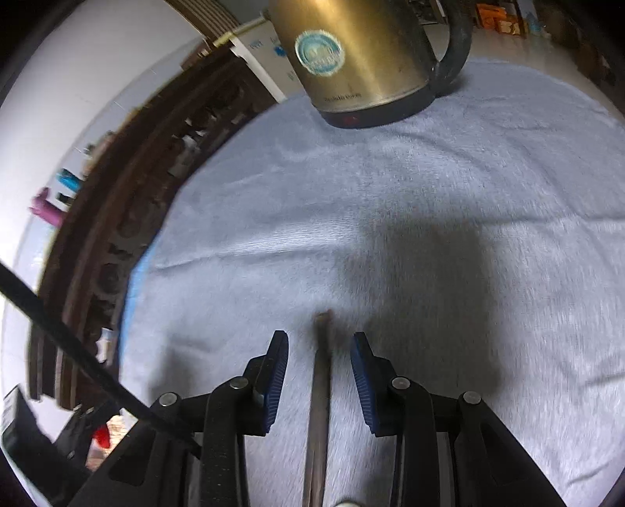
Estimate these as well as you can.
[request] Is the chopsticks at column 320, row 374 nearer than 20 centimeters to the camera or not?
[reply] yep
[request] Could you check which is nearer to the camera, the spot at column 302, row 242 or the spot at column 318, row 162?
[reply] The spot at column 302, row 242, I think.
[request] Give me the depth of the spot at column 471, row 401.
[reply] The spot at column 471, row 401 sits about 6.3 centimeters away.
